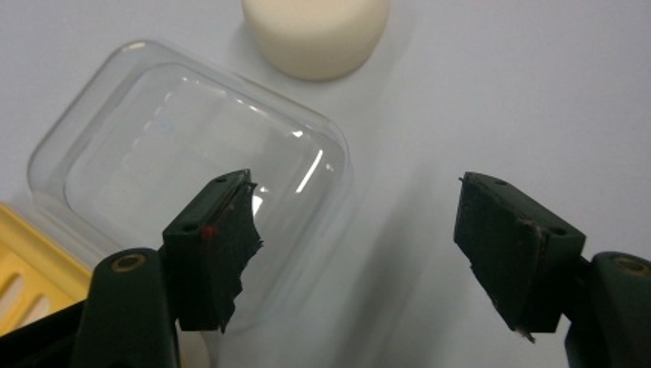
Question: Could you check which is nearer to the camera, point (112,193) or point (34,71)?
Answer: Between point (34,71) and point (112,193), the nearer to the camera turns out to be point (112,193).

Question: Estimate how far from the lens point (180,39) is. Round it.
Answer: The distance from the camera to point (180,39) is 19 centimetres.

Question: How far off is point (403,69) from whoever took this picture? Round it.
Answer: From the viewpoint of this photo, point (403,69) is 16 centimetres away.

